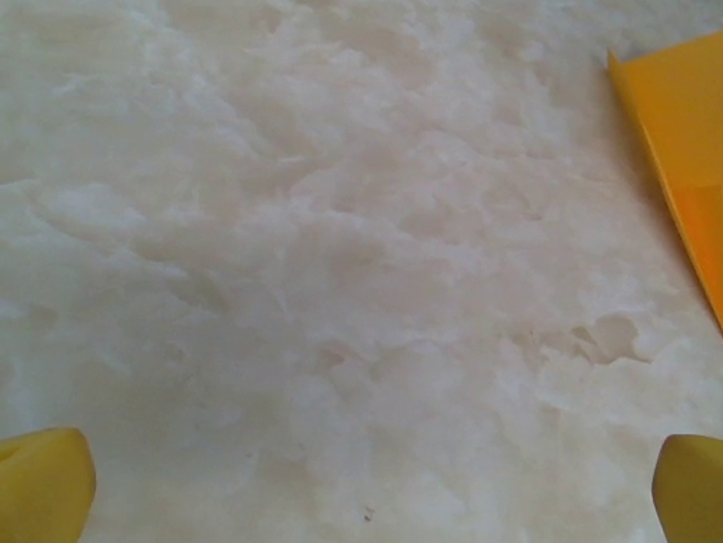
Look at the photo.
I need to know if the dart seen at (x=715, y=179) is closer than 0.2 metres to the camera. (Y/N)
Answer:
N
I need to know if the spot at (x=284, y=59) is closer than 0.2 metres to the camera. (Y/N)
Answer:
N
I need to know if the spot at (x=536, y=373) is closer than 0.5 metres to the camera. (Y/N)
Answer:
Y
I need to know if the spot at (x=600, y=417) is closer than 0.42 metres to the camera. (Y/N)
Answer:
Y
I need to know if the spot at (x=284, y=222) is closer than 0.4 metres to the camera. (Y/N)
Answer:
Y
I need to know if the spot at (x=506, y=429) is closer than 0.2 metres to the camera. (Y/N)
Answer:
N
